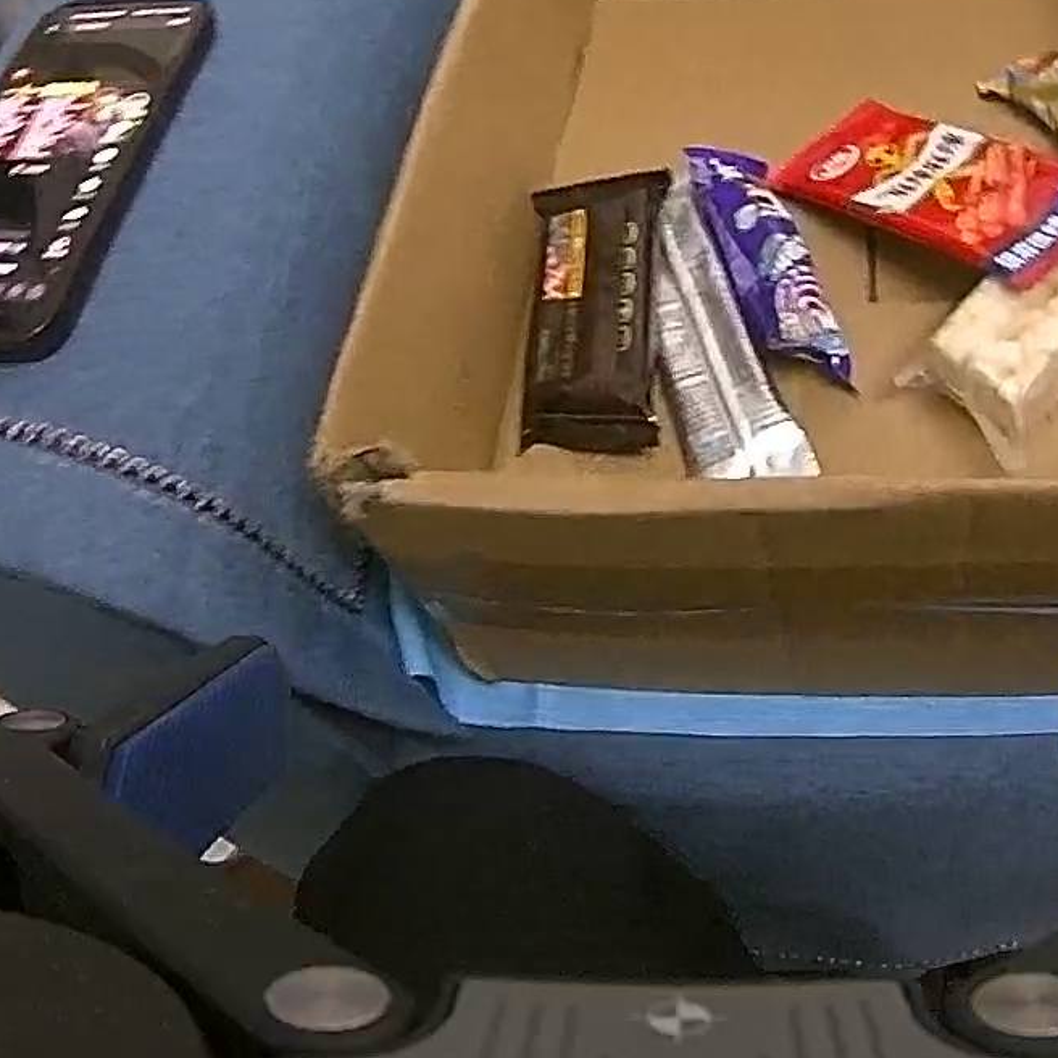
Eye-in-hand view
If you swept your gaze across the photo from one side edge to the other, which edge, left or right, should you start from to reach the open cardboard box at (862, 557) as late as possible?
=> left
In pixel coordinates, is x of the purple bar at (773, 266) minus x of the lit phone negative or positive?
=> positive
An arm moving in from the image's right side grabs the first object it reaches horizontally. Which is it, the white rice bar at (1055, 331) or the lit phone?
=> the white rice bar
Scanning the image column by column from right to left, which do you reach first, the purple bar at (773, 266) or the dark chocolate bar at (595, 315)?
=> the purple bar
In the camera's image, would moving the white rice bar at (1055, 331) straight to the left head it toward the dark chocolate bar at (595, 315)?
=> yes
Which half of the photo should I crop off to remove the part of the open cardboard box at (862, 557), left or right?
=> right
